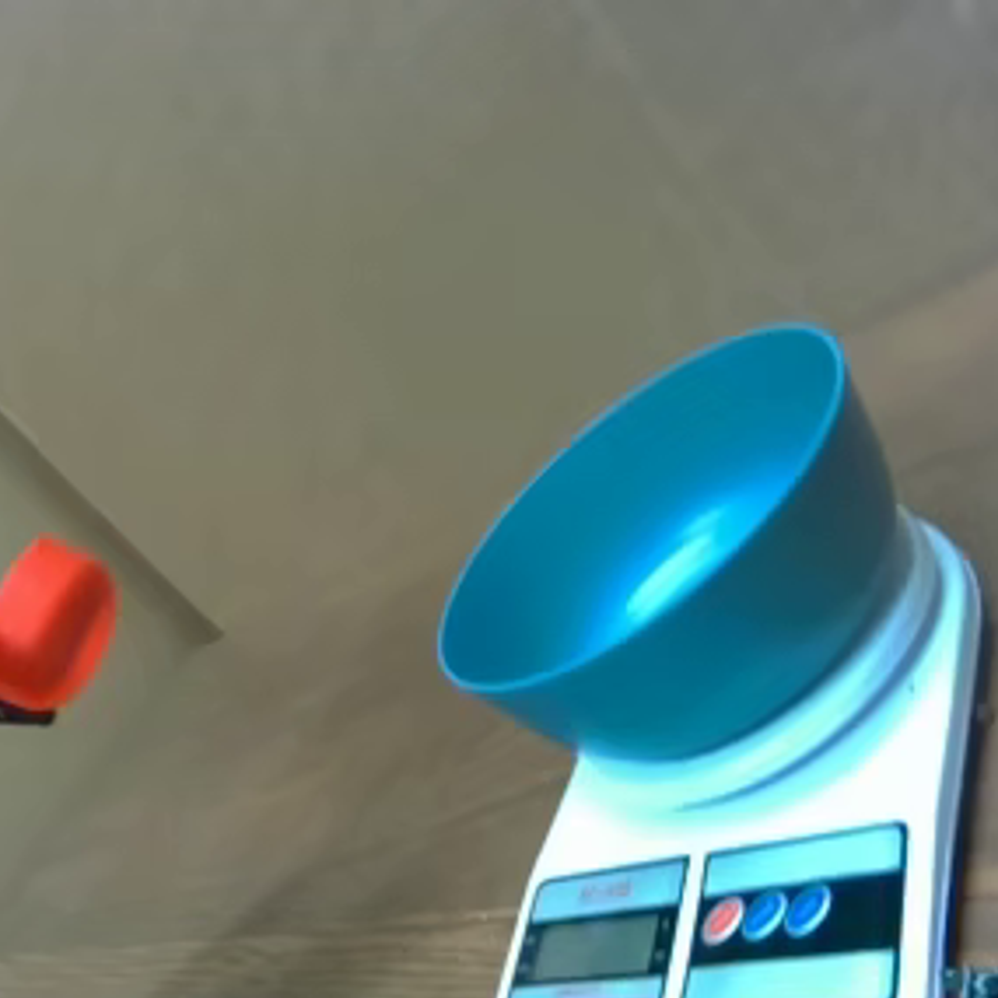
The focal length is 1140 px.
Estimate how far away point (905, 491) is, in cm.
46.1
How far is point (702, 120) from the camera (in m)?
0.570
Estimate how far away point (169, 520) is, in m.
0.988
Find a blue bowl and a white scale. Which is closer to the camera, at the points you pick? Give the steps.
Blue bowl: pixel (600, 562), depth ≈ 45.7 cm
White scale: pixel (733, 915), depth ≈ 33.2 cm
Comparison: 33.2 < 45.7
Answer: white scale
